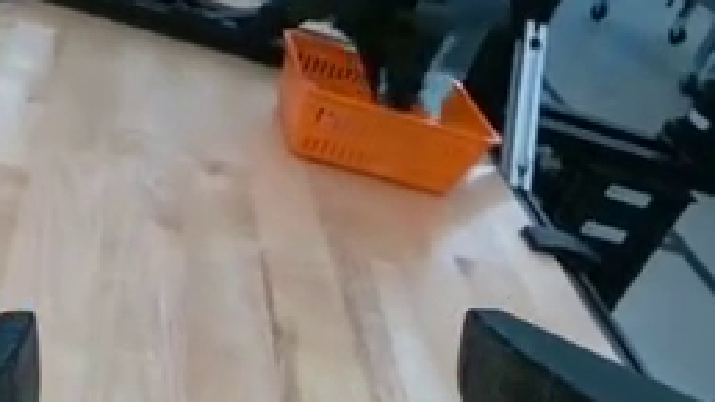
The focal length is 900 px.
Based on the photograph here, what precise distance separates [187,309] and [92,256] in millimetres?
57

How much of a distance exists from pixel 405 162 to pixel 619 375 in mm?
587

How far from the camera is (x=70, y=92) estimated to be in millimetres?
602

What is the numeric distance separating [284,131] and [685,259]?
8.499 feet

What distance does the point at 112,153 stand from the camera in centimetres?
55.5

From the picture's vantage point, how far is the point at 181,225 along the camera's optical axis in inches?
20.27

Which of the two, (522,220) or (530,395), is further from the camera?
(522,220)

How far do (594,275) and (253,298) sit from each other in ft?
1.015

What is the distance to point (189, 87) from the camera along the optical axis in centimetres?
68.7

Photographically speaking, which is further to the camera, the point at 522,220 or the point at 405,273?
the point at 522,220

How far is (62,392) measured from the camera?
366mm

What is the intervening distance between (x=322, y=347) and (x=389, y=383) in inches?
1.48

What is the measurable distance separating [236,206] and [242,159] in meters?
0.068

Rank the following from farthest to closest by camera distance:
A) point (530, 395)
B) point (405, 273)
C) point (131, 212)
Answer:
point (405, 273)
point (131, 212)
point (530, 395)

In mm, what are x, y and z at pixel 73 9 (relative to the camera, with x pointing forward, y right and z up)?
(727, -240, 162)

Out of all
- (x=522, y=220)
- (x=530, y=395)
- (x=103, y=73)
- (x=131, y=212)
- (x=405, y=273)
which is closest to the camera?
(x=530, y=395)

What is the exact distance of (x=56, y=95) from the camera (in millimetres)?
590

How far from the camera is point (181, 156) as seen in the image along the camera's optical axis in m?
0.588

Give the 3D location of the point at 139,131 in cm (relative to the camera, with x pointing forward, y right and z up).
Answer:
(59.5, -14.8, 4.7)

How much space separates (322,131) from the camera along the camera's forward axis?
655 millimetres

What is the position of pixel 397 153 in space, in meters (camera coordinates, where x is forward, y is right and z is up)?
(0.673, 0.025, 0.034)

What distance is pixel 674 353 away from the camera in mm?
2535
